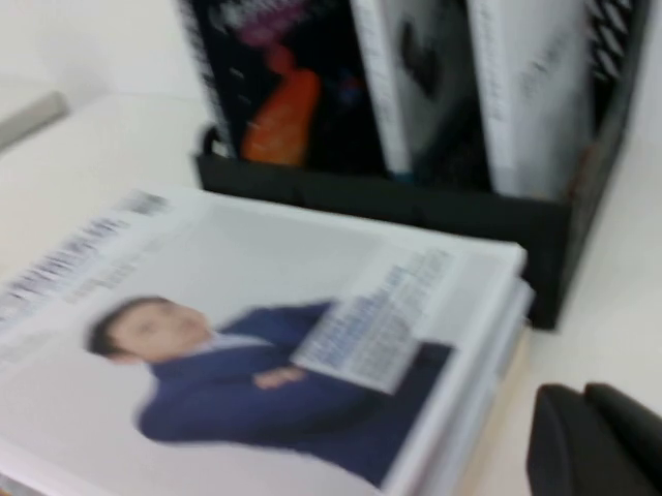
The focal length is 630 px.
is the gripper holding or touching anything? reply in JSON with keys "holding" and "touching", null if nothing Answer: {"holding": null, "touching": null}
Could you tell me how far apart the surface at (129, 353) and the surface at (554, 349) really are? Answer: roughly 0.231m
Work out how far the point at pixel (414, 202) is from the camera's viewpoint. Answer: roughly 0.354m
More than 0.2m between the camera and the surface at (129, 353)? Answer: yes
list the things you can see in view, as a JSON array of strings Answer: ["stack of books or magazines", "black holder", "upright books or magazines", "white surface", "dark gripper part"]
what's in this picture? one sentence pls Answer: A blurry view of a stack of books or magazines, the top one showing a person in a dark blue suit with folded arms, in front of a black holder with more of them standing upright on a white surface.
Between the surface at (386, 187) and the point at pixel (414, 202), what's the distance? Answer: roughly 0.018m
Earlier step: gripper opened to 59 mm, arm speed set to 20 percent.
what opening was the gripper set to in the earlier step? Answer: The gripper was opened to 59 mm.
